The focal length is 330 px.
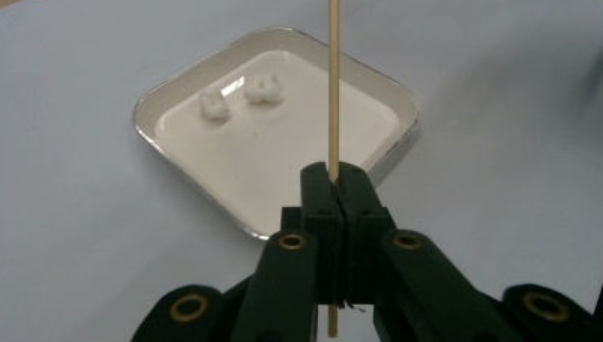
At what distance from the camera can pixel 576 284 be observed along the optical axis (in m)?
0.172

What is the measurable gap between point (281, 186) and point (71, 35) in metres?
0.248

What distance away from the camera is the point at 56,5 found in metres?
0.312

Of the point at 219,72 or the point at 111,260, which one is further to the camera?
the point at 219,72

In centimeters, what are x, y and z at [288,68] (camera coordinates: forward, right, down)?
(26.4, -1.0, -8.3)

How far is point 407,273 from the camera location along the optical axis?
58 millimetres

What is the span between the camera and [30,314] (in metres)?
0.154

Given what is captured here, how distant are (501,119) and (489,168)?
5.2cm

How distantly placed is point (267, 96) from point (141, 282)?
0.458ft

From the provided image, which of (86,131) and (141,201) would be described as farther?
(86,131)

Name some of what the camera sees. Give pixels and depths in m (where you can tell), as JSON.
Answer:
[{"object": "tray", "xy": [165, 96], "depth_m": 0.226}, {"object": "skewer", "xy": [333, 81]}]

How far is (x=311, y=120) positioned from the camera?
0.758ft

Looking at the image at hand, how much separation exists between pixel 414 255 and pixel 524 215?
0.172 meters

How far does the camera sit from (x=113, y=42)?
0.280 m

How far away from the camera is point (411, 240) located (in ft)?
0.228

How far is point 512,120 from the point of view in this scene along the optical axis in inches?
9.48

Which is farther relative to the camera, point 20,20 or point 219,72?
point 20,20

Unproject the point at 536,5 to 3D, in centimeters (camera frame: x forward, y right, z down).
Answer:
(33.9, 24.4, -17.3)
